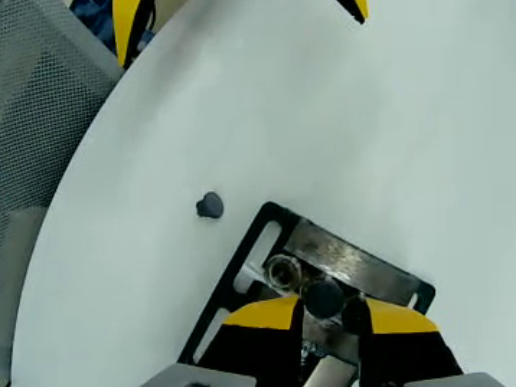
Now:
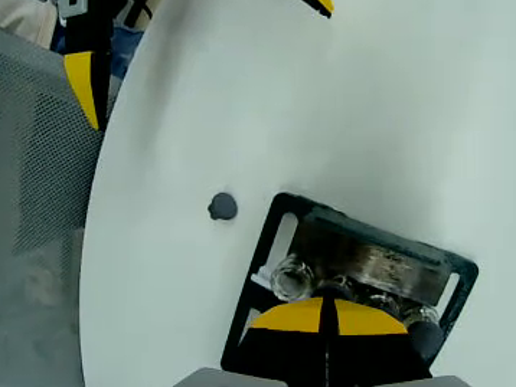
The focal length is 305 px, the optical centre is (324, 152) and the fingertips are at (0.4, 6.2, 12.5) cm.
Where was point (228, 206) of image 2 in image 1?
[217, 206]
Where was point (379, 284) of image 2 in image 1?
[361, 286]
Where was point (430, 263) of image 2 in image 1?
[403, 273]
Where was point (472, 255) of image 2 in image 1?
[430, 278]
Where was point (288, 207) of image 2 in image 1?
[274, 216]
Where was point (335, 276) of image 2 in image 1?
[320, 277]
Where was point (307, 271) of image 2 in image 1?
[299, 269]
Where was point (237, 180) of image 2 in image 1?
[226, 184]
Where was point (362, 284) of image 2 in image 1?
[346, 284]
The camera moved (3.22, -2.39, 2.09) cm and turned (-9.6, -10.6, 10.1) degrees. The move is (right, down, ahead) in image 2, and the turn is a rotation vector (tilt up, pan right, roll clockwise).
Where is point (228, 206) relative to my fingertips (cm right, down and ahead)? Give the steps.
Match in image 1: (217, 206)
Lens distortion: small
With the camera's turn undone = (217, 206) rotated by (9.6, 10.6, -10.1) degrees = (284, 165)
Parallax in x = 284 - 228 = 56 px
Pixels from centre = 284 - 324 = -40 px
Depth = (focal length * move right - pixels from centre * move ahead) / parallax = (305 * 3.22 - (-40) * 2.09) / 56 = (982.1 - (-83.6)) / 56 = 1065.7 / 56 = 19.0 cm
Right of the camera: about -6.3 cm
Down from the camera: about 3.5 cm
Offset = (right, down, depth) - fingertips = (-6.3, 3.5, 19.0) - (0.4, 6.2, 12.5) = (-6.7, -2.7, 6.5) cm
Would the fingertips close on that exact spot? no
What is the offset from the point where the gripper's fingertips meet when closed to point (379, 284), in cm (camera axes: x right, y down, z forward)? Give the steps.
Match in image 1: (361, 286)
Lens distortion: noticeable, but triangulation still works here
With the camera's turn undone = (361, 286) rotated by (9.6, 10.6, -10.1) degrees = (435, 220)
Parallax in y = 220 - 284 = -64 px
Pixels from centre = 220 - 152 = 68 px
Depth = (focal length * move down - pixels from centre * move ahead) / parallax = (305 * (-2.39) - 68 * 2.09) / (-64) = (-728.95 - 142.12) / (-64) = -871.07 / (-64) = 13.6 cm
Right of the camera: about 2.7 cm
Down from the camera: about 6.4 cm
Offset = (right, down, depth) - fingertips = (2.7, 6.4, 13.6) - (0.4, 6.2, 12.5) = (2.3, 0.2, 1.1) cm
Would the fingertips close on that exact spot? maybe
